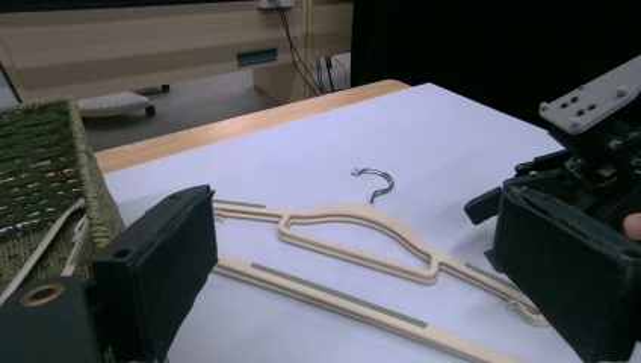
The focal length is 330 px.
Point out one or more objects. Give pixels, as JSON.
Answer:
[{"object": "hangers", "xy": [356, 227]}]

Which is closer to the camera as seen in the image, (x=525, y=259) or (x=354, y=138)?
(x=525, y=259)

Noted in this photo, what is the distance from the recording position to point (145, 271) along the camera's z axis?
0.064 meters

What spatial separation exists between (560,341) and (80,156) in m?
0.369

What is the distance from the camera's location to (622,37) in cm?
78.2

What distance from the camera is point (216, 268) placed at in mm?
287

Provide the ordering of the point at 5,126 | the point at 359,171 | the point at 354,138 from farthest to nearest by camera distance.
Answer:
the point at 354,138 > the point at 359,171 > the point at 5,126

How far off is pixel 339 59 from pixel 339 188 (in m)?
2.006

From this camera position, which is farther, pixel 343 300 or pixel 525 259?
pixel 343 300

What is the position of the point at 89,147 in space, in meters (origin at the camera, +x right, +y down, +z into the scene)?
(-0.166, -0.024, 0.234)

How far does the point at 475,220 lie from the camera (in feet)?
1.048

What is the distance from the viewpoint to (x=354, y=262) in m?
0.305

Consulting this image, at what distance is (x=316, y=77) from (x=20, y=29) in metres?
1.272

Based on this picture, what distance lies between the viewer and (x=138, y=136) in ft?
5.305

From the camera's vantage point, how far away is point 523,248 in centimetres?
8.3

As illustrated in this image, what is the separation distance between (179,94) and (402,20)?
1398mm

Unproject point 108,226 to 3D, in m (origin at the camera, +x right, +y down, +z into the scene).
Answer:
(-0.110, 0.023, 0.168)

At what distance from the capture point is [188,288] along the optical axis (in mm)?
81
